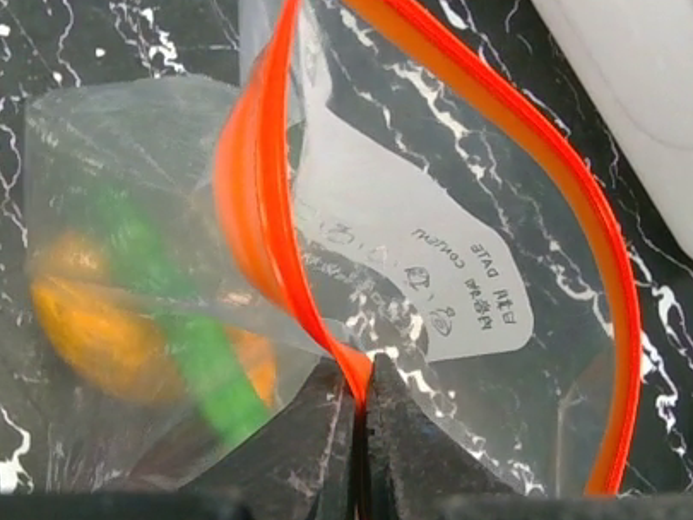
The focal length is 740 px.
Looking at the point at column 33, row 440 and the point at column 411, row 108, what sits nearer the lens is the point at column 33, row 440.
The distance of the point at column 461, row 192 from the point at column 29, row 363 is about 25.9 centimeters.
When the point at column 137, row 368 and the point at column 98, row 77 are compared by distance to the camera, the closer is the point at column 137, row 368.
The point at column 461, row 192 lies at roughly 45.4 centimeters from the camera.
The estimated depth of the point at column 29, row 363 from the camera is 35.5 centimeters.
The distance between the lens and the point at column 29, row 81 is 38.7 centimeters.
